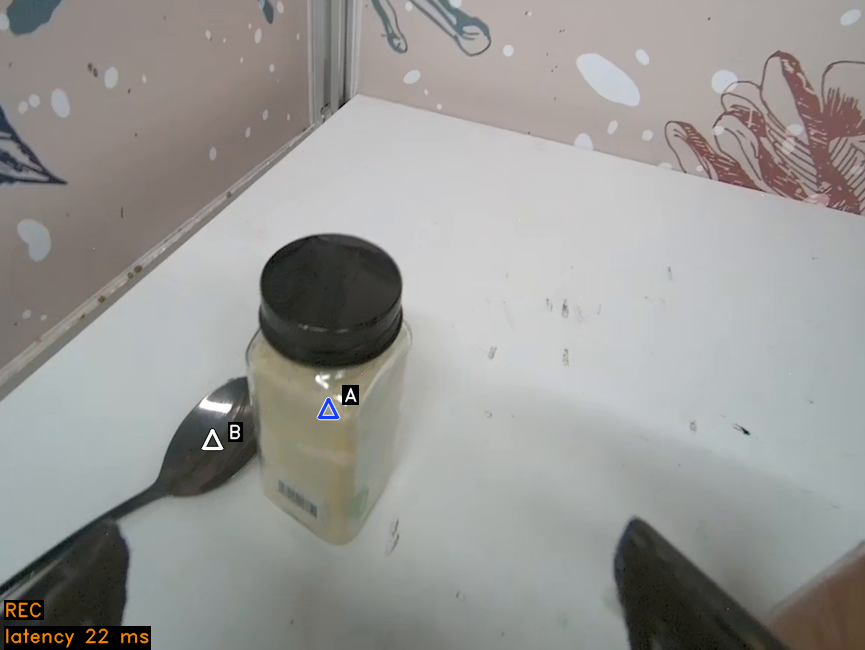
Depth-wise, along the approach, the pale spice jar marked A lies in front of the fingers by 5.2 centimetres.
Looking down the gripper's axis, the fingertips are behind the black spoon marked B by 9.2 centimetres.
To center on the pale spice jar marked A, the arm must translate left.
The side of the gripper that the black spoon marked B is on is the left.
